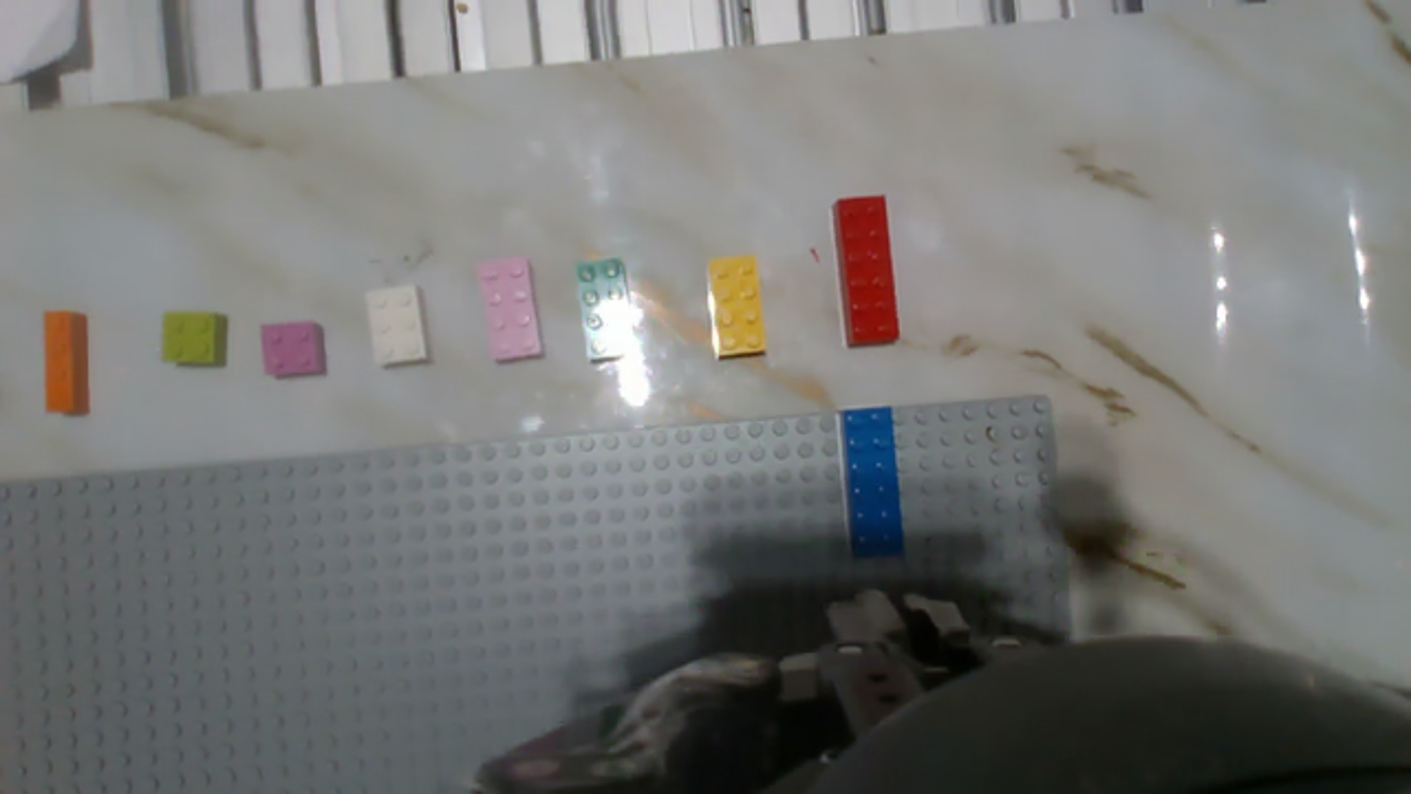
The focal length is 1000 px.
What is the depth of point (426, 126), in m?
0.33
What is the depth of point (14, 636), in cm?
31.4
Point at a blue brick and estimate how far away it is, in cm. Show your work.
Location: (869, 440)
Edges: (866, 411), (878, 556)
Size in the image = sqrt((878 - 866)^2 + (556 - 411)^2) = 145 px
Physical size: about 4.8 cm
Depth = focal length * physical size / size in the image = 1000 * 4.8 / 145 = 33.1 cm
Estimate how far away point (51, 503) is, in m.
0.32
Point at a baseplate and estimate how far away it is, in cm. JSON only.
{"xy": [311, 625], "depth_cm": 32.0}
